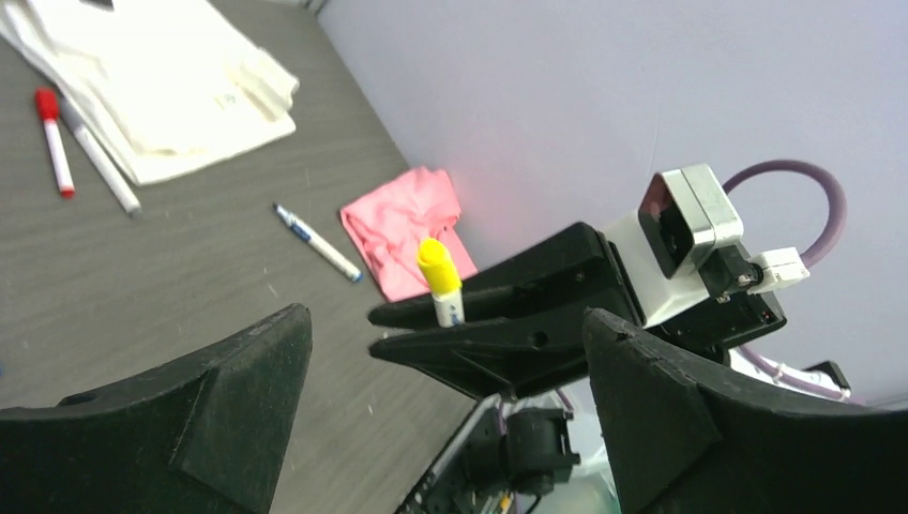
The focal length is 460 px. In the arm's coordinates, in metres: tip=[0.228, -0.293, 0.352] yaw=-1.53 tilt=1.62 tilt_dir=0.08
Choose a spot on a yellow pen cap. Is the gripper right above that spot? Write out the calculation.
Yellow pen cap: at (433, 257)
Going straight down, the gripper lands: below the image
Gap right in the image ≈ 0.001 m
Gap up in the image ≈ 0.034 m
Image right, in the arm's axes = (cos(yaw), sin(yaw)) = (cos(-1.53), sin(-1.53)) = (0.041, -0.999)
Image up, in the arm's axes = (-sin(yaw), cos(yaw)) = (0.999, 0.041)
Move = gap right × image right + gap up × image up = 0.001 × (0.041, -0.999) + 0.034 × (0.999, 0.041) = (0.034, 0.000) m
Goal = tip + move = (0.228, -0.293) + (0.034, 0.000) = (0.262, -0.293) m
Distance to move = √(0.034² + 0.000²) = 0.034 m
Lined up (within 0.02 m)? 0.034 ≥ 0.02, so no
